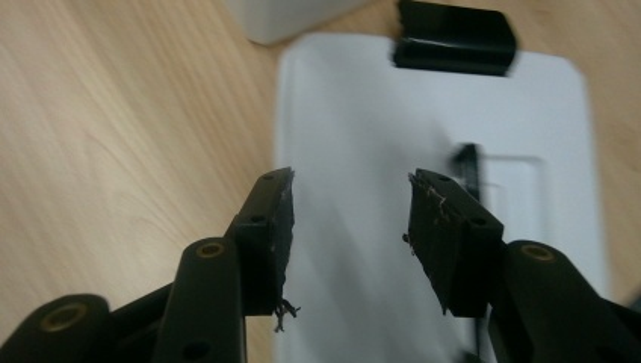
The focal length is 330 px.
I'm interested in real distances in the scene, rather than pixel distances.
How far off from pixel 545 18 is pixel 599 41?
4.6 centimetres

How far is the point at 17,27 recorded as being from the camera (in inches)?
6.19

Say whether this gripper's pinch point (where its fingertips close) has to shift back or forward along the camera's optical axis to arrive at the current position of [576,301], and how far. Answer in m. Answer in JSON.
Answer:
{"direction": "back", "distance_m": 0.055}

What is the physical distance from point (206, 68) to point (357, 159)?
94 mm

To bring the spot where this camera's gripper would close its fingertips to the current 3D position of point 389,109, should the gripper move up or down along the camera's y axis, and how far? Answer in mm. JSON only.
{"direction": "up", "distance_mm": 44}

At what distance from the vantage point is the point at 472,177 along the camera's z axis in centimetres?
15.5

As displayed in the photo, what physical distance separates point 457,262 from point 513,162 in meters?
0.131

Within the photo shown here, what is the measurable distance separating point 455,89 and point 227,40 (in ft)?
0.408

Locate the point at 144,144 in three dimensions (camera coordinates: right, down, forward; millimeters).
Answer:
(-87, -19, 163)

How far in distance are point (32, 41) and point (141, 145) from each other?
2.79 inches

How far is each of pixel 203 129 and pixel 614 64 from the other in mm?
280

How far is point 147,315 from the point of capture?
0.064 m

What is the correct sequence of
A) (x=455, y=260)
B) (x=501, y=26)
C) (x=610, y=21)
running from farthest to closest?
(x=610, y=21)
(x=501, y=26)
(x=455, y=260)

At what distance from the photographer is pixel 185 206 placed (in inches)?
6.45

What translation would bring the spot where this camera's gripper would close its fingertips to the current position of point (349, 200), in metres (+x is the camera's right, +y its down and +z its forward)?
(0.005, 0.000, 0.043)

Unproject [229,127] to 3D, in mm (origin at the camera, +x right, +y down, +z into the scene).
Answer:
(-47, -28, 172)

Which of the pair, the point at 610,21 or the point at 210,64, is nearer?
the point at 210,64

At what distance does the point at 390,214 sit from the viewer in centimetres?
15.9

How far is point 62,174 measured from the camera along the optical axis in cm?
15.4

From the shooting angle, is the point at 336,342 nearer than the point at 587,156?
Yes

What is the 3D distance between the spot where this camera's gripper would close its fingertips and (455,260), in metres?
0.045

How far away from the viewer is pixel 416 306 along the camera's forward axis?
15.8 centimetres

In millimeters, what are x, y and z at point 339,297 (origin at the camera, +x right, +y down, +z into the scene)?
(9, 54, 153)

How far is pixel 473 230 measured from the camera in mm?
71

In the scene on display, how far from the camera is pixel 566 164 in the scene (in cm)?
18.3

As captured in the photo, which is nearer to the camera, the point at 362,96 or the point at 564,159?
the point at 362,96

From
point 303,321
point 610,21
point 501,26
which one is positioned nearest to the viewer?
point 303,321
